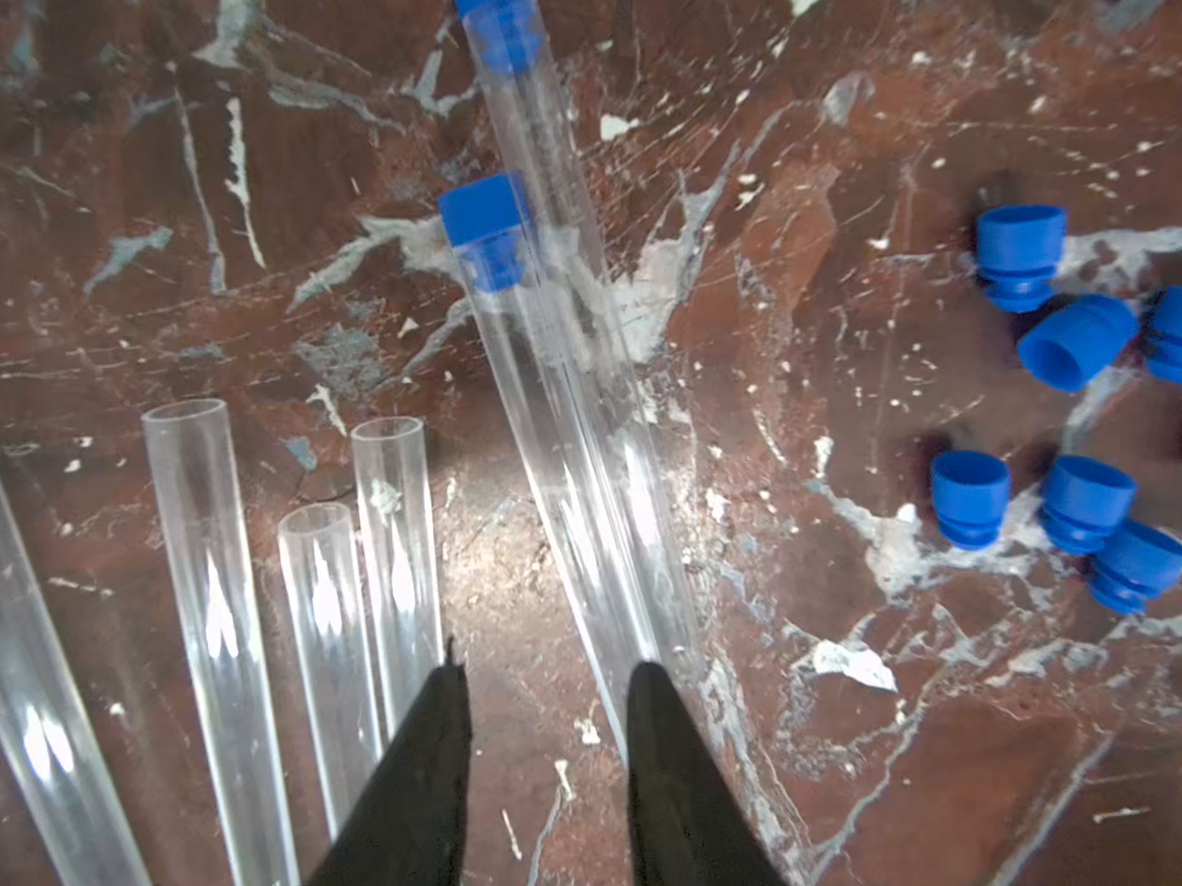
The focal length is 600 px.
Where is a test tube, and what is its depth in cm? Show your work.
Pixel: (190, 451)
Edge pixels: (186, 655), (263, 643)
Size in the image = sqrt((263 - 186)^2 + (655 - 643)^2) = 78 px
Actual size: about 1.8 cm
Distance = focal length * actual size / size in the image = 600 * 1.8 / 78 = 13.8 cm
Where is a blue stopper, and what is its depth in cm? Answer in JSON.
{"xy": [1079, 340], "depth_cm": 13.4}
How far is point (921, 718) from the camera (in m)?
0.167
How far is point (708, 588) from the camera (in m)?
0.153
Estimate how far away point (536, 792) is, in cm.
16.0
